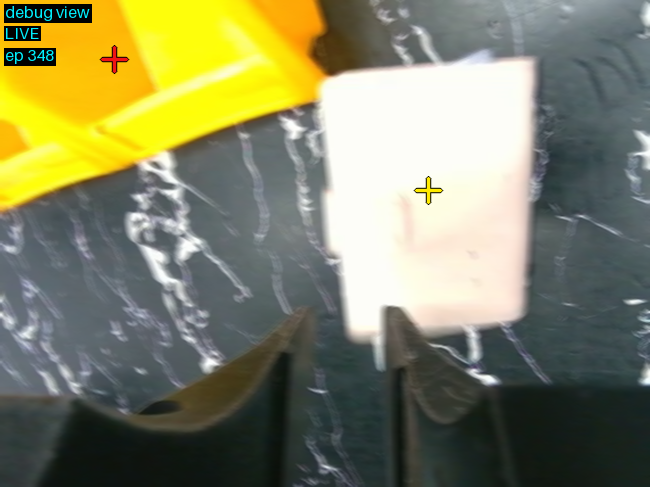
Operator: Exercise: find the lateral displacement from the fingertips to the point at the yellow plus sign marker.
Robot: right 2.4 cm
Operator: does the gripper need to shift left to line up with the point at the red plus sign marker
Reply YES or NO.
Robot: YES
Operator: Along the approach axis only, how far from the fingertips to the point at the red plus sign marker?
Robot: 13.4 cm
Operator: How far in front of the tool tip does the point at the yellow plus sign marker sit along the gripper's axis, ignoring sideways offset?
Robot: 1.8 cm
